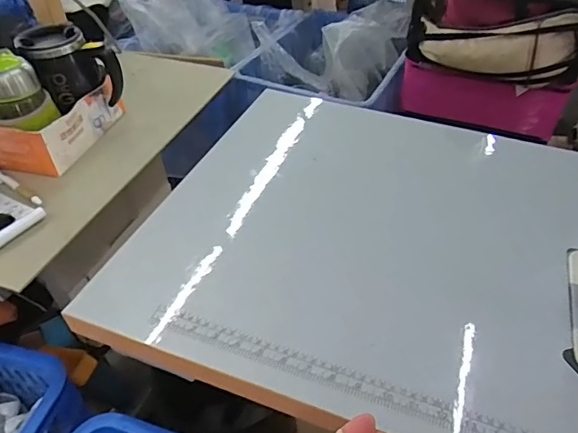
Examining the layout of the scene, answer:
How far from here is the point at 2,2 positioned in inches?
65.10

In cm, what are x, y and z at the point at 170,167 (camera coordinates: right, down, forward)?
(-30.7, -12.9, 120.7)

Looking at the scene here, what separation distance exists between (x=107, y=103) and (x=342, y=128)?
40.2cm

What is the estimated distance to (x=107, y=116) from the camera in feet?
2.345

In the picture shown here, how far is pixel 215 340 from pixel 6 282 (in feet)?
0.790

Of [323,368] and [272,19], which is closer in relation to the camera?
[323,368]

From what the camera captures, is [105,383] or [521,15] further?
[521,15]

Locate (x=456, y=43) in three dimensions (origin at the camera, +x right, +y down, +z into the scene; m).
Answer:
(0.394, -0.405, 1.047)

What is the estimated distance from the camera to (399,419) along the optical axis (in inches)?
16.08

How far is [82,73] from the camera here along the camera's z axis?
26.61 inches

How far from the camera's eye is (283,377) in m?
0.438

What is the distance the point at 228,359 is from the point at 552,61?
3.196ft

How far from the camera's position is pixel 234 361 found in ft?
1.483

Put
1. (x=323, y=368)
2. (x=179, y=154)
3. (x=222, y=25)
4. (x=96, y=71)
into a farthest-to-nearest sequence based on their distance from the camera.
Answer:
(x=222, y=25)
(x=179, y=154)
(x=96, y=71)
(x=323, y=368)

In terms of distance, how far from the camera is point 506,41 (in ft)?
3.221

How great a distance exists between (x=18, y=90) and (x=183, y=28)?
90.0 cm

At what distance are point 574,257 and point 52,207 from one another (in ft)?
2.136

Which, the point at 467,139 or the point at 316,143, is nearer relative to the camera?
the point at 467,139

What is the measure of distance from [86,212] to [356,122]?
0.479 m

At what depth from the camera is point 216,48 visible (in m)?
1.548

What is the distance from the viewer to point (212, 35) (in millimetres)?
1540

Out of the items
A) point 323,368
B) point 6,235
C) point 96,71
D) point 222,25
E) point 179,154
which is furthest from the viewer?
point 222,25

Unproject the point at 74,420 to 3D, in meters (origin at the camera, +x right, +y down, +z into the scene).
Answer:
(-0.301, 0.287, 0.652)
